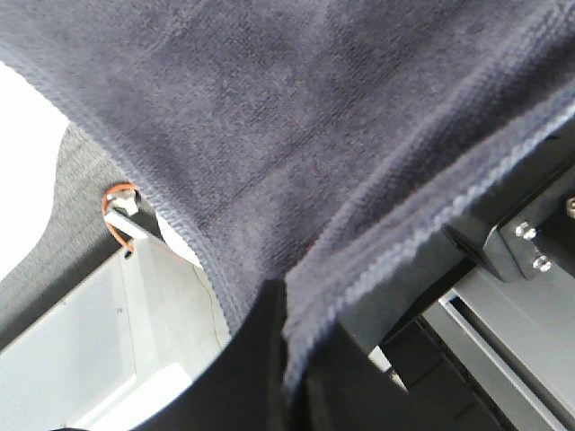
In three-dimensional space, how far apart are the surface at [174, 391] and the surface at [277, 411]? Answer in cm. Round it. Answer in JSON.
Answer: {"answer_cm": 76}
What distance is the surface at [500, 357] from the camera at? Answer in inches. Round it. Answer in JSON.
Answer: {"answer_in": 13}
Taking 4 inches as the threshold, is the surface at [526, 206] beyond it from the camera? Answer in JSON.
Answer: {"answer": true}
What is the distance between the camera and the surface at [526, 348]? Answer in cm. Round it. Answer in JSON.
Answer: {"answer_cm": 30}
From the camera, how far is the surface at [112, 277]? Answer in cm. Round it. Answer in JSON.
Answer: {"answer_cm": 96}
